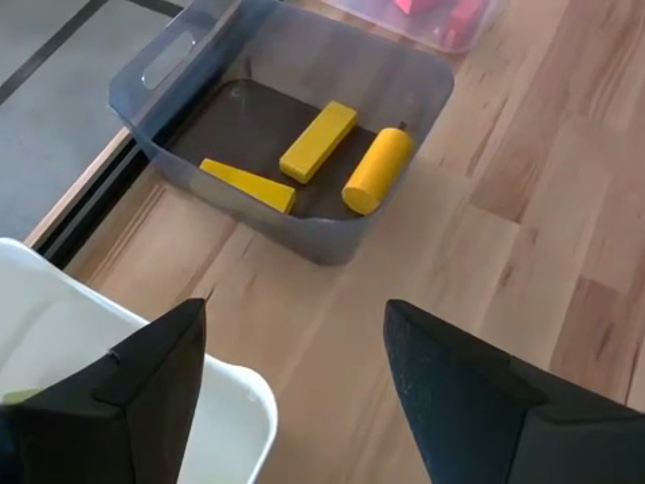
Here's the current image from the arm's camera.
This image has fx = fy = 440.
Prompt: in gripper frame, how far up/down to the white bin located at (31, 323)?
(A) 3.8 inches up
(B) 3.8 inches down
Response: (B) 3.8 inches down

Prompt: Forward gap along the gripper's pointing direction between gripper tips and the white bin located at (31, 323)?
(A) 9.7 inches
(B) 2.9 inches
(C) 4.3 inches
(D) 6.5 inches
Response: (D) 6.5 inches

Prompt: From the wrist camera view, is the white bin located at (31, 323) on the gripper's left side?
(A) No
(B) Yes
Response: (B) Yes

